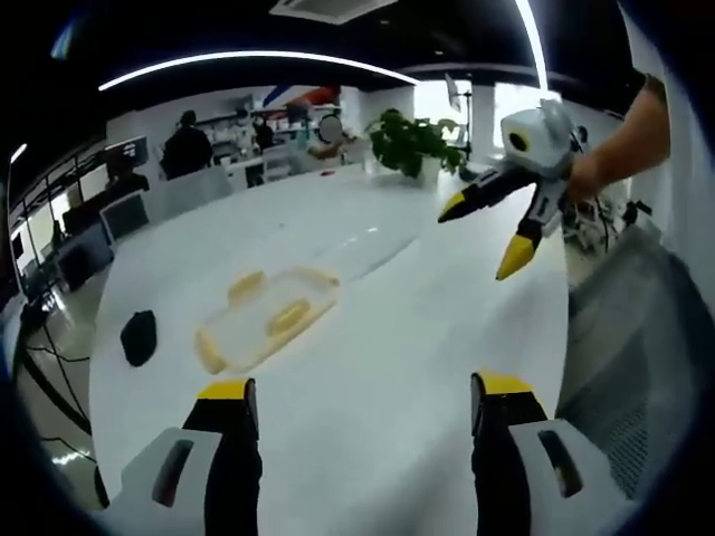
Of the two, the plant located at 415,141 and the white table located at 380,369, which one is farther back? -> I think the plant.
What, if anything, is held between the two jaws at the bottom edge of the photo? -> Nothing
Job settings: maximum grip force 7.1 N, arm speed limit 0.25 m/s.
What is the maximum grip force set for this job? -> 7.1 N
What depth does the camera see point 211,300 at? -> Approximately 30.2 cm.
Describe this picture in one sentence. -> A wide fisheye view of an office shows a white table with a dark object, a clear tray-like item with yellowish edges and a leafy plant, while a person's arm at the right holds a second gripper with yellow tips.
Give me the depth of point 299,385. -> Close to 19.8 cm.
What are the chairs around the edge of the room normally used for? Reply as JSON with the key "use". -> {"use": "sitting on"}
If I'm looking through this camera, how far away is point 389,399? -> Maybe 18.6 cm.
